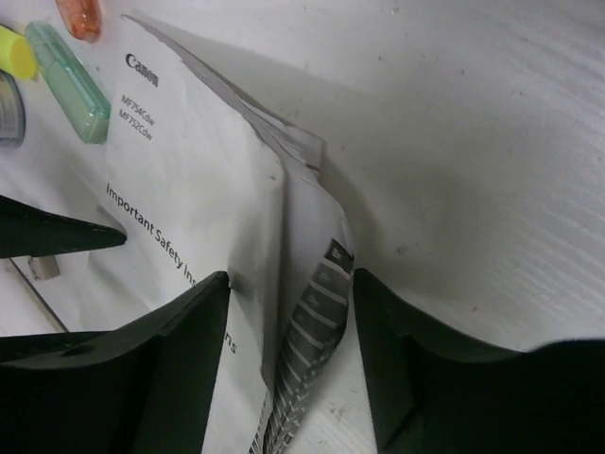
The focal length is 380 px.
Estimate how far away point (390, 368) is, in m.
0.088
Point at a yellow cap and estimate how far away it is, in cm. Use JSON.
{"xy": [17, 61], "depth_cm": 23.6}
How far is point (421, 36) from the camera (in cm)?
11.8
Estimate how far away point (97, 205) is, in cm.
24.0
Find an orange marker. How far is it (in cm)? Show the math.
Location: (80, 14)
Edge pixels: (63, 21), (100, 21)
Size in pixels = 100 - 63 = 37 px
True size ≈ 2.0 cm
Distance = focal length · true size / size in pixels = 380 · 2.0 / 37 = 20.5 cm
